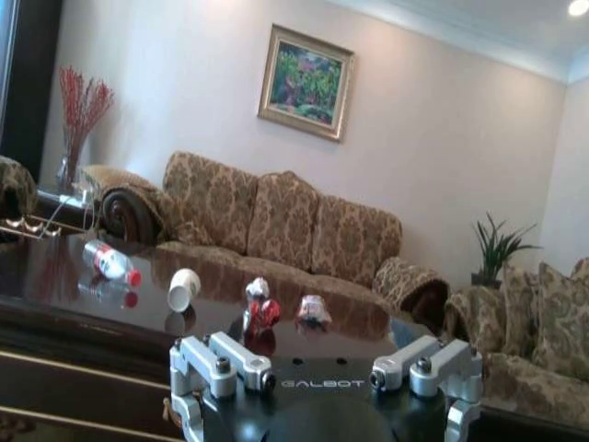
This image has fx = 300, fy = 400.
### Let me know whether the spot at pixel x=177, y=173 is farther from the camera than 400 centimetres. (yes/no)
no

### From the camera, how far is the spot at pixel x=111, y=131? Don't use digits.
two hundred eighty centimetres

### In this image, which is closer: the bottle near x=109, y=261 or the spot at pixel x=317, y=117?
the bottle near x=109, y=261

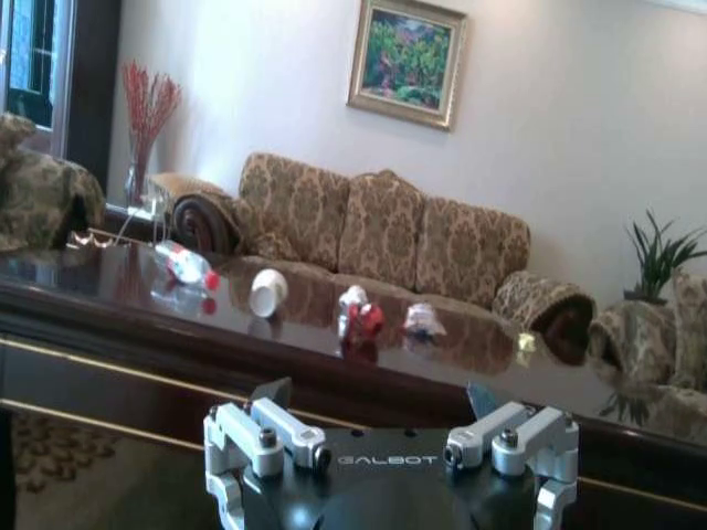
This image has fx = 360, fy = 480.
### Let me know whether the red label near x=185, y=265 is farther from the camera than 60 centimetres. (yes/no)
yes

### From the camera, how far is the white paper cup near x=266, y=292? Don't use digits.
eighty-three centimetres

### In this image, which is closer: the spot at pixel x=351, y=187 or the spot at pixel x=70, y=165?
the spot at pixel x=70, y=165

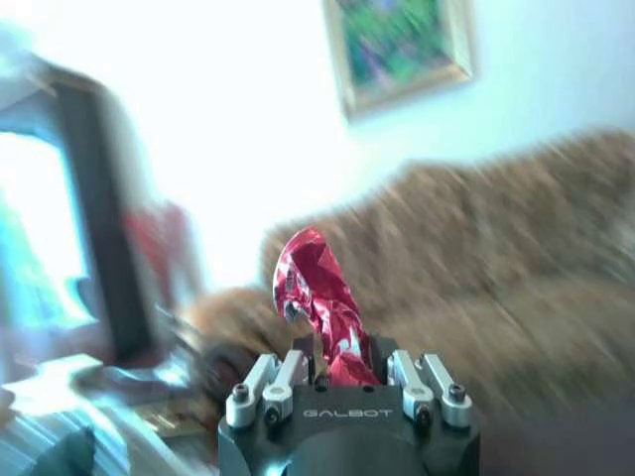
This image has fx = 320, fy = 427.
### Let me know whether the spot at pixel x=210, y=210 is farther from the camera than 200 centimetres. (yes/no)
no

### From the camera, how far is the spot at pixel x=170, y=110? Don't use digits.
one hundred twenty-three centimetres

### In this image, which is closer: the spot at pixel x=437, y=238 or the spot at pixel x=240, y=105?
the spot at pixel x=437, y=238

